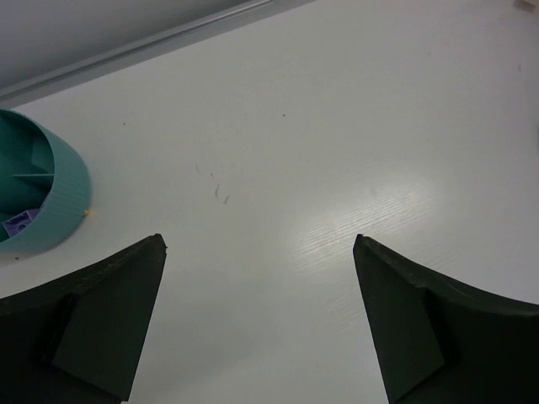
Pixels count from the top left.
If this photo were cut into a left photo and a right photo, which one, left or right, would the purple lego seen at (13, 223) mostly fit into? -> Left.
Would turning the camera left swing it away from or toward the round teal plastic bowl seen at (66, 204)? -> Toward.
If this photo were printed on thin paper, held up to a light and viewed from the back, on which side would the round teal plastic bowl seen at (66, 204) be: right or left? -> Right.
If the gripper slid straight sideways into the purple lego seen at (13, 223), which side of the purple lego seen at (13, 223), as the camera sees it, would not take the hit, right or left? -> Left.
